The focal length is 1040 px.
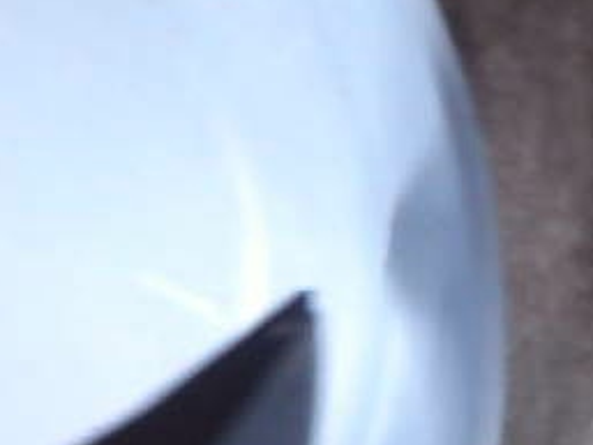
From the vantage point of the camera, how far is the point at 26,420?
17.6cm

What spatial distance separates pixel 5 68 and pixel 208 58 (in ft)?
0.112

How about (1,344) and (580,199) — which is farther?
(1,344)

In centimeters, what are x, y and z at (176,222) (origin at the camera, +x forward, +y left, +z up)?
(15.7, 1.7, 0.0)

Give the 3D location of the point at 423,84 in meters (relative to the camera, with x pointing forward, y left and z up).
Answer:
(0.131, -0.016, 0.017)

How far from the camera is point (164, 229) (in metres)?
0.158

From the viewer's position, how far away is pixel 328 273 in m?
0.147

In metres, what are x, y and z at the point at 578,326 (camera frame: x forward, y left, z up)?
(0.141, -0.038, -0.015)

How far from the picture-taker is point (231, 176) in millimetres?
151

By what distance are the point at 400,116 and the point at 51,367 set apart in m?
0.072

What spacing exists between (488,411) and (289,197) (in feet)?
0.137

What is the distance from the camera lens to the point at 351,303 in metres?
0.147

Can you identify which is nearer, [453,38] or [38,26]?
[453,38]

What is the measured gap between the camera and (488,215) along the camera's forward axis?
124 mm

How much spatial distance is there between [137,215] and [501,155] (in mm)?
55

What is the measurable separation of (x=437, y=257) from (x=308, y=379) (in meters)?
0.023

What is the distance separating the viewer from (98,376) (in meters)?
0.168

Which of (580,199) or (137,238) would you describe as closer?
(580,199)

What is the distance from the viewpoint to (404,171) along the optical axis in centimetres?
13.6

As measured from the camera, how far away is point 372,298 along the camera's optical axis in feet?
0.475

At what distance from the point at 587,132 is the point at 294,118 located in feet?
0.132
